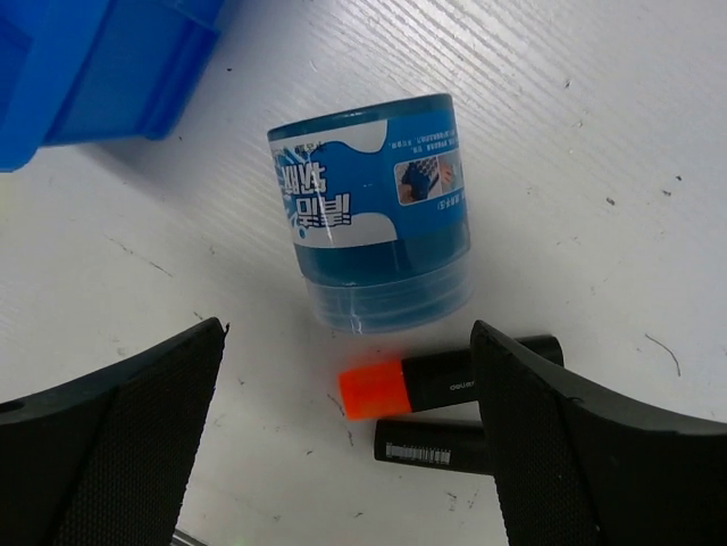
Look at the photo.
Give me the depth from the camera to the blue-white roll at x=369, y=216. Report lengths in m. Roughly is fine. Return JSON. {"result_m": 0.13}
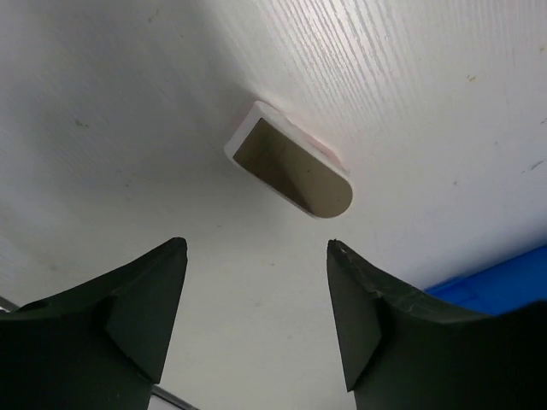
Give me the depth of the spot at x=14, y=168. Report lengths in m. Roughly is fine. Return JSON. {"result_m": 0.17}
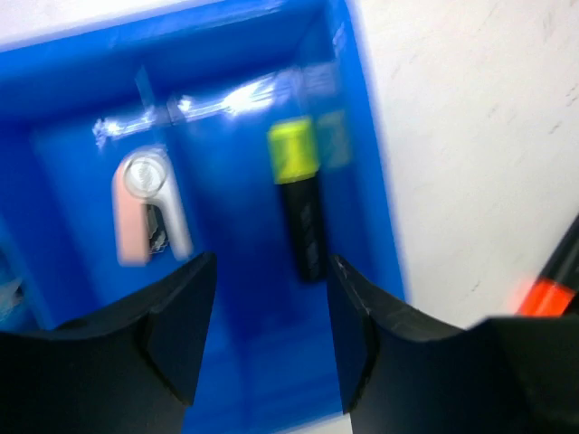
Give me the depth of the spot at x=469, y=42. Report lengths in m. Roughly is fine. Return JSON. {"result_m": 0.23}
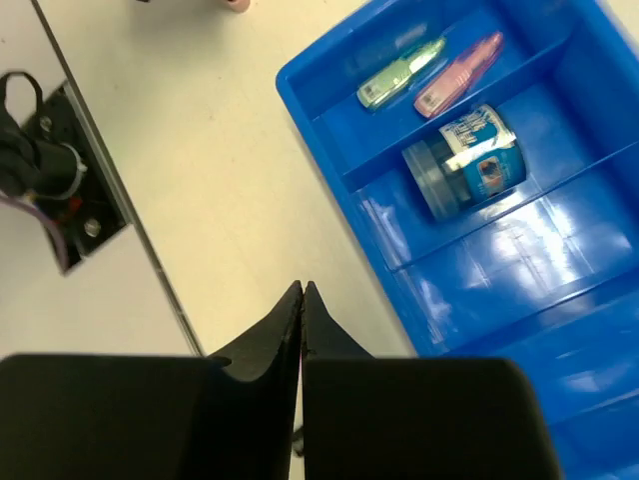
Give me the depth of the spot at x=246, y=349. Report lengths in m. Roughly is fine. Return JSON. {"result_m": 0.08}
